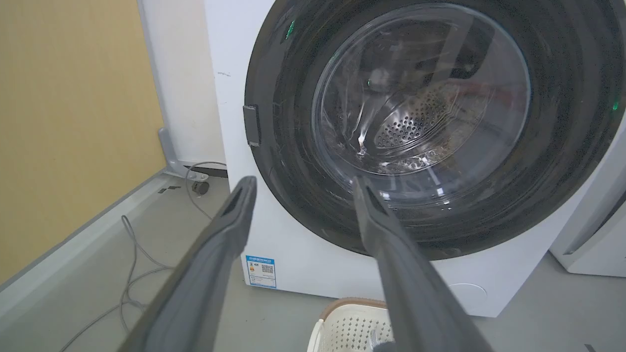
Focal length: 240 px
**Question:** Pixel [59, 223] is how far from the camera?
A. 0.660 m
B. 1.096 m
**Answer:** A

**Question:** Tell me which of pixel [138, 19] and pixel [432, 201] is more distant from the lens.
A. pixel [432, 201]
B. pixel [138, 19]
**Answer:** B

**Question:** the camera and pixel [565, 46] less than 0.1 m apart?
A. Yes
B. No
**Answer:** B

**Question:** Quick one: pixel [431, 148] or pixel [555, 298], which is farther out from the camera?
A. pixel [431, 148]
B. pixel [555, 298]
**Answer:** B

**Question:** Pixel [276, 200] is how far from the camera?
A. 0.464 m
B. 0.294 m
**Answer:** A

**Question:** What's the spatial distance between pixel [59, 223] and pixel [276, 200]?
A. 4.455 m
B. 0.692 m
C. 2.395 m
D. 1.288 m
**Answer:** B

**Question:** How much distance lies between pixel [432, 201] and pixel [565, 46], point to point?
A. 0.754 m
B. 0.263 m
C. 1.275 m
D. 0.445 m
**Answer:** B

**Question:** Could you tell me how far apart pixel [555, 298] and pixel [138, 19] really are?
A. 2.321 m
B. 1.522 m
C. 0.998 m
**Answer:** B

